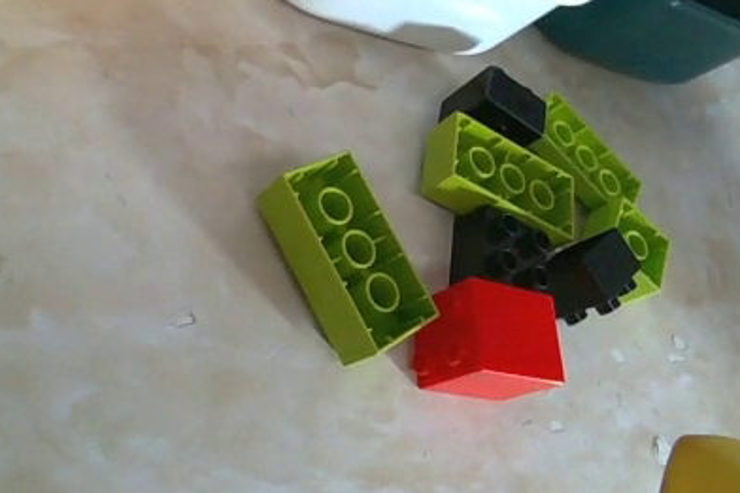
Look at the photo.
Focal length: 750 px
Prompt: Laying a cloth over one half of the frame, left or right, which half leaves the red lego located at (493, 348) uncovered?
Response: left

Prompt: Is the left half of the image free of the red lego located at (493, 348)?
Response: yes

